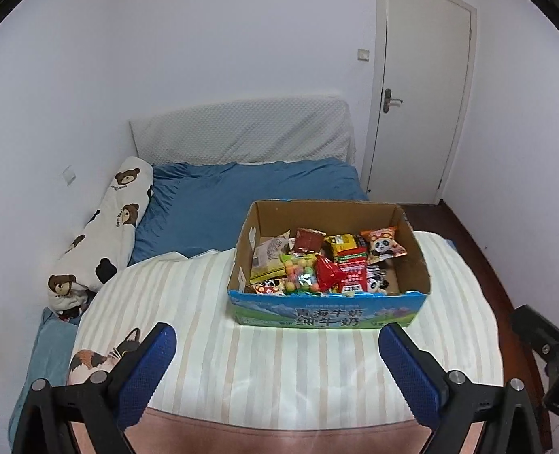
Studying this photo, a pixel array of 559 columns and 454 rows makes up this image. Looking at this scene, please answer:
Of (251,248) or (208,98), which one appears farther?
(208,98)

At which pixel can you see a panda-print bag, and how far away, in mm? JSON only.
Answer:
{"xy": [383, 243], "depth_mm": 477}

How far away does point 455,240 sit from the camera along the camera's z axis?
169.0 cm

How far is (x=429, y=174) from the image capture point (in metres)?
1.898

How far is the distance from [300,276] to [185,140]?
58.61 inches

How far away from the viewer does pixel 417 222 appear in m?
1.871

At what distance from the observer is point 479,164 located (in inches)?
57.70

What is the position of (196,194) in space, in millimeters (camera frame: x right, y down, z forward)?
(-483, -199, 1396)

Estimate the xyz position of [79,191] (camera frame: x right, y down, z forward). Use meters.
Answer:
(-1.036, -0.212, 0.978)

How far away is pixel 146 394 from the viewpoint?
2.69 inches

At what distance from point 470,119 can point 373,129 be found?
2.978 ft

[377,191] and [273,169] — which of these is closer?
[273,169]

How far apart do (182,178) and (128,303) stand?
124.3 cm

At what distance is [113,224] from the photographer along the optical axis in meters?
1.067

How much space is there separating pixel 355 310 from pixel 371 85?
1.636 metres

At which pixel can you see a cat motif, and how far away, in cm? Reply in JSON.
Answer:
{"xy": [98, 361], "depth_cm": 33.7}

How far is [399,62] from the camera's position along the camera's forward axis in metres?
1.304

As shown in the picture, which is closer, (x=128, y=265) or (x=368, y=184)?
(x=128, y=265)

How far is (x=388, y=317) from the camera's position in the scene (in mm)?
384
